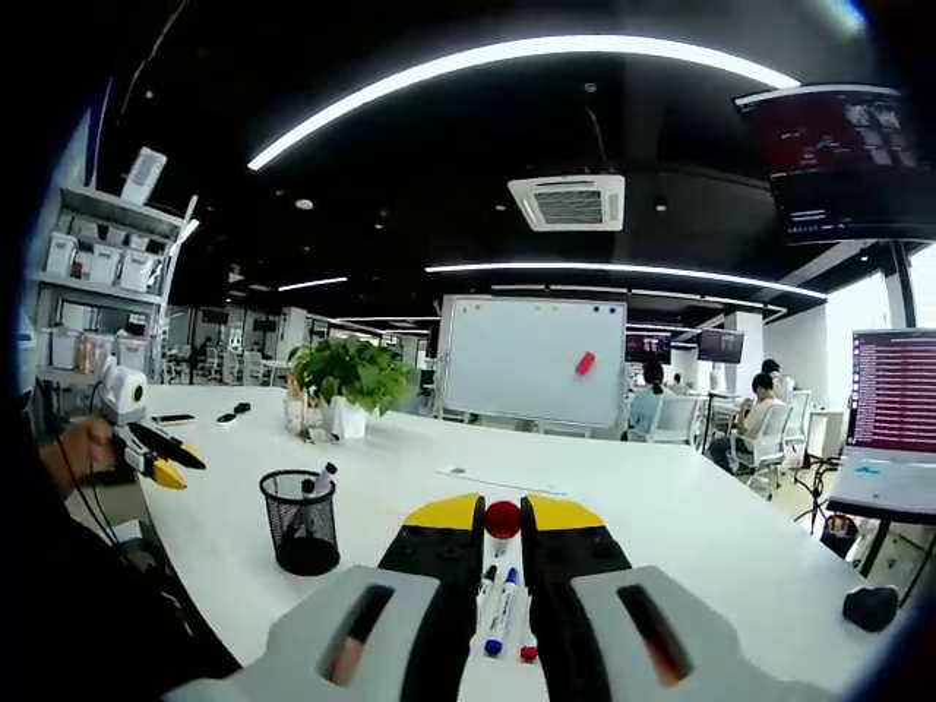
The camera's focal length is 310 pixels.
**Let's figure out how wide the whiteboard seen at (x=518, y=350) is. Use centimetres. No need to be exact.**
approximately 58 centimetres

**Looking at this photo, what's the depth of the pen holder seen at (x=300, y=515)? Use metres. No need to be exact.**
approximately 0.23 metres

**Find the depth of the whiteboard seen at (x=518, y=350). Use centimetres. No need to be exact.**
approximately 151 centimetres

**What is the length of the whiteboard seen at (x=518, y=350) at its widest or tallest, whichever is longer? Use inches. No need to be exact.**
approximately 35 inches

